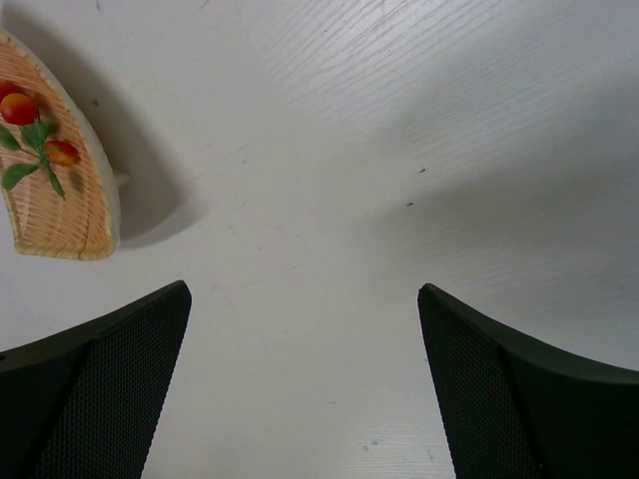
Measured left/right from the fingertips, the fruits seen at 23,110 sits 239 mm left.
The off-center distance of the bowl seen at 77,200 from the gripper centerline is 228 mm left.
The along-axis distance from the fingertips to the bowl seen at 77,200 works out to 186 mm.
